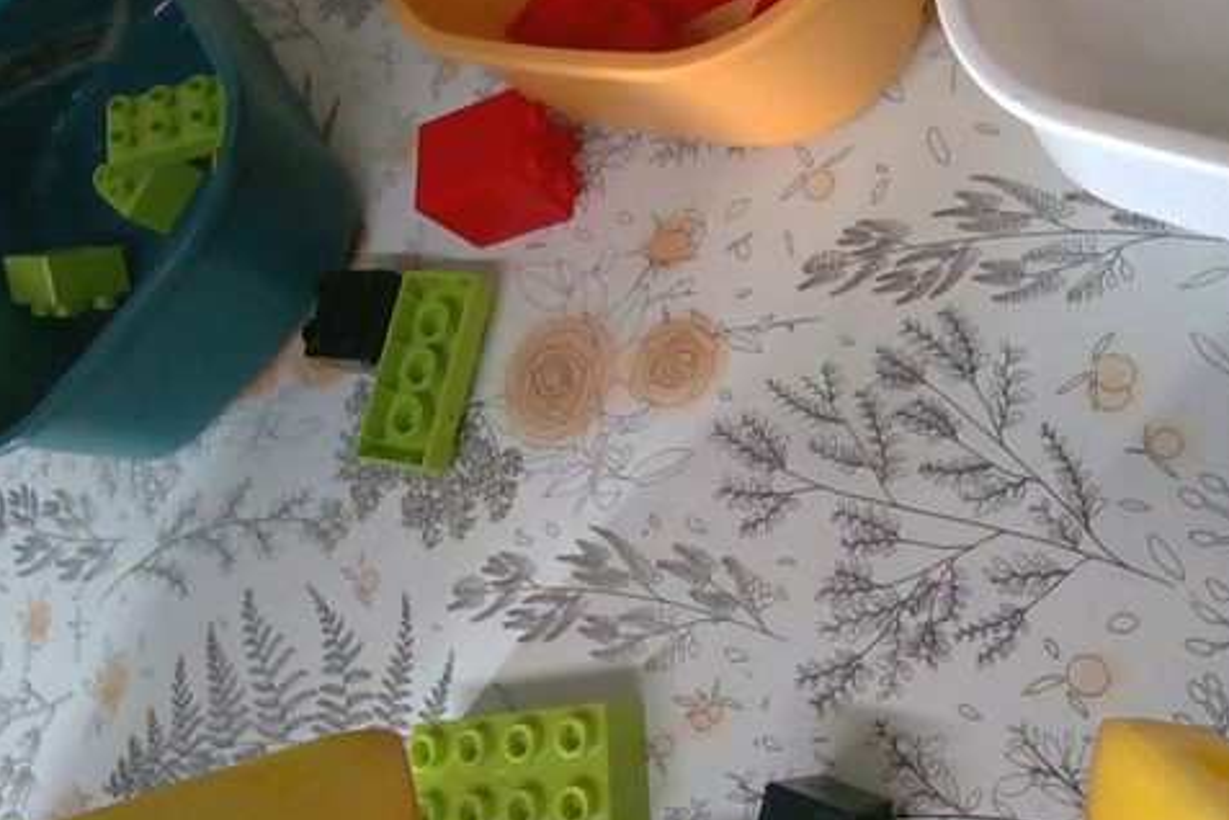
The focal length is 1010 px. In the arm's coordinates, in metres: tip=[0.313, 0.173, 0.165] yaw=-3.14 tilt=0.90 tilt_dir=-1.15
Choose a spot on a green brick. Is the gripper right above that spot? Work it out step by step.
Green brick: pixel (423, 364)
Where the gripper would land: (1057, 767)
Gap right in the image ≈ -0.184 m
Gap up in the image ≈ 0.126 m
Image right, in the arm's axes = (cos(yaw), sin(yaw)) = (cos(-3.14), sin(-3.14)) = (-1.000, -0.002)
Image up, in the arm's axes = (-sin(yaw), cos(yaw)) = (0.002, -1.000)
Move = gap right × image right + gap up × image up = -0.184 × (-1.000, -0.002) + 0.126 × (0.002, -1.000) = (0.184, -0.126) m
New position = tip + move = (0.313, 0.173) + (0.184, -0.126) = (0.497, 0.047) m
Length of the move = √(0.184² + (-0.126)²) = 0.223 m
Lined up (within 0.02 m)? 0.223 ≥ 0.02, so no
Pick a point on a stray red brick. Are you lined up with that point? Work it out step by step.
Stray red brick: pixel (495, 166)
Where the gripper would land: (1057, 767)
Gap right in the image ≈ -0.137 m
Gap up in the image ≈ 0.172 m
Image right, in the arm's axes = (cos(yaw), sin(yaw)) = (cos(-3.14), sin(-3.14)) = (-1.000, -0.002)
Image up, in the arm's axes = (-sin(yaw), cos(yaw)) = (0.002, -1.000)
Move = gap right × image right + gap up × image up = -0.137 × (-1.000, -0.002) + 0.172 × (0.002, -1.000) = (0.137, -0.172) m
New position = tip + move = (0.313, 0.173) + (0.137, -0.172) = (0.450, 0.001) m
Length of the move = √(0.137² + (-0.172)²) = 0.220 m
Lined up (within 0.02 m)? 0.220 ≥ 0.02, so no
